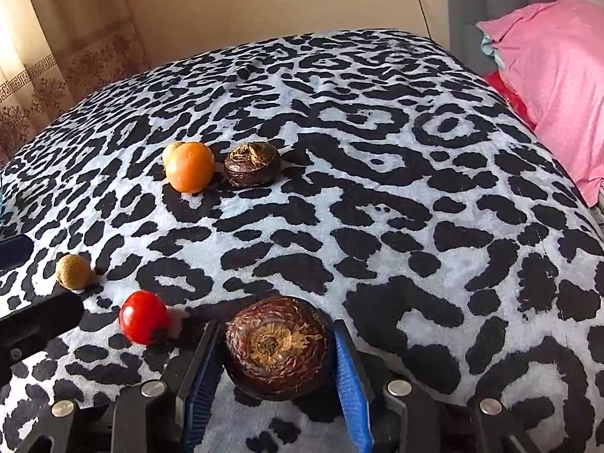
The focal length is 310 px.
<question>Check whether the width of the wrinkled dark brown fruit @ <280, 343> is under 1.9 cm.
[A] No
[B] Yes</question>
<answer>A</answer>
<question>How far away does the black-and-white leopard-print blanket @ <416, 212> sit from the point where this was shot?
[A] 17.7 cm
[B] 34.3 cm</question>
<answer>A</answer>
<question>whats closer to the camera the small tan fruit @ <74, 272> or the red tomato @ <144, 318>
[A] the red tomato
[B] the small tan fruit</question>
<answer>A</answer>
